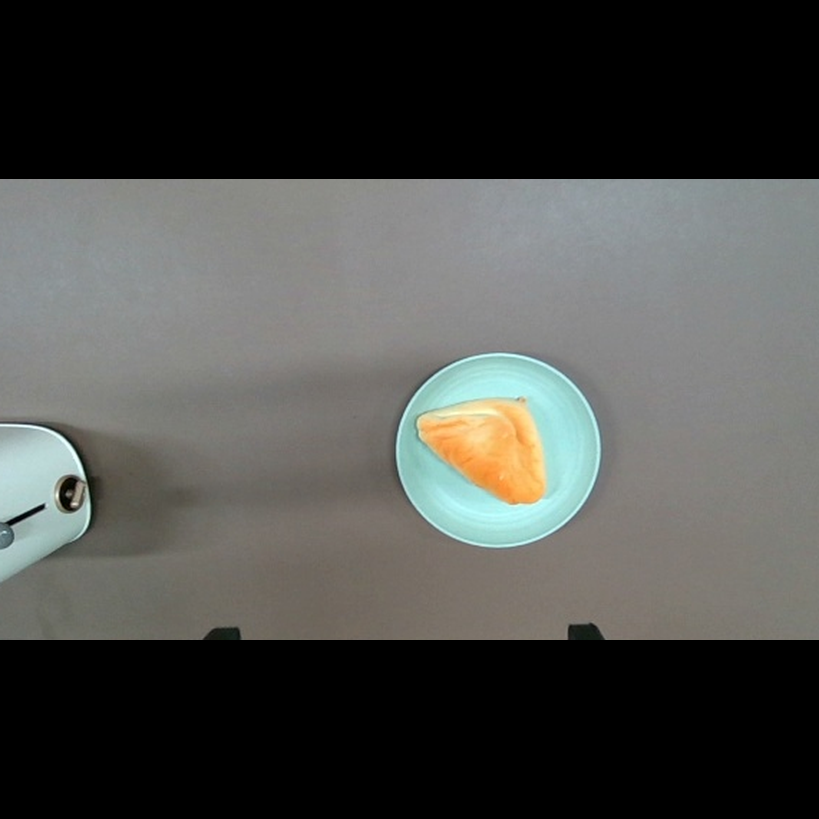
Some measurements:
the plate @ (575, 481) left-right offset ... 0.140 metres right.
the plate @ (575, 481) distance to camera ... 0.559 metres.
